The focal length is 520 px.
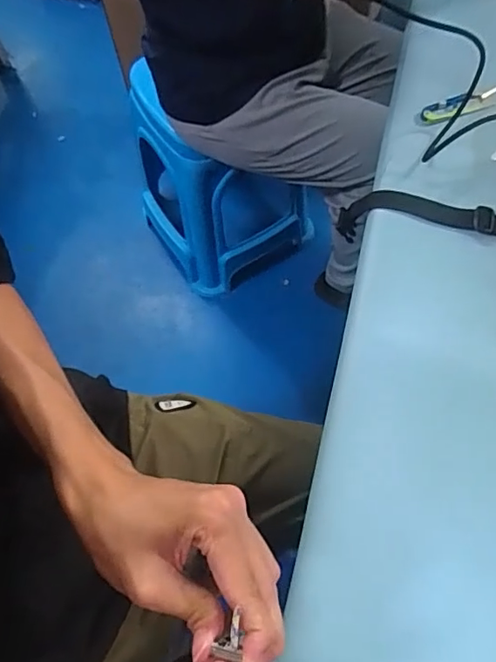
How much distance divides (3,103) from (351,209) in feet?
4.925

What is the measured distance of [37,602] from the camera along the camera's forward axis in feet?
1.429

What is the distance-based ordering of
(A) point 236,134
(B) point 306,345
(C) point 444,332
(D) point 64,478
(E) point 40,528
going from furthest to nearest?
(B) point 306,345
(A) point 236,134
(C) point 444,332
(E) point 40,528
(D) point 64,478

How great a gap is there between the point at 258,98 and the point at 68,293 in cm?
85.1

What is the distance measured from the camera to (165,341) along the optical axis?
4.504ft

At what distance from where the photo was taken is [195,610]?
28.7cm

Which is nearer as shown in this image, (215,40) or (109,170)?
(215,40)

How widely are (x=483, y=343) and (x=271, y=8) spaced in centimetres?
54.8

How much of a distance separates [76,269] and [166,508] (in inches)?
51.65

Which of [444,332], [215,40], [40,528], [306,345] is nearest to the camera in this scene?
[40,528]

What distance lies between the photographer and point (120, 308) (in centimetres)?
141.9

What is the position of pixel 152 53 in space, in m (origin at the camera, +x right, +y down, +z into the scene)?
(-0.150, -0.438, 0.865)

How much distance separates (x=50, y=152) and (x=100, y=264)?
0.482m

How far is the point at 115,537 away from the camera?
29.1 centimetres

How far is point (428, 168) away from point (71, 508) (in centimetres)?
51.1

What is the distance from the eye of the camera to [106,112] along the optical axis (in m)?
1.731

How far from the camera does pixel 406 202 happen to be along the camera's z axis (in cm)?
57.9

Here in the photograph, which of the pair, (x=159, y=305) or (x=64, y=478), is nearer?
(x=64, y=478)

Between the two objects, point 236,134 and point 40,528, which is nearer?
point 40,528

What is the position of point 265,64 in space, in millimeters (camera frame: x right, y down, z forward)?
(28, -405, 826)

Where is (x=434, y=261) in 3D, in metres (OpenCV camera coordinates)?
(0.201, -0.074, 0.562)

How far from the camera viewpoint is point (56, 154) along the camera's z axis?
169.3 cm

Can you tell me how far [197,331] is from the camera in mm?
1377
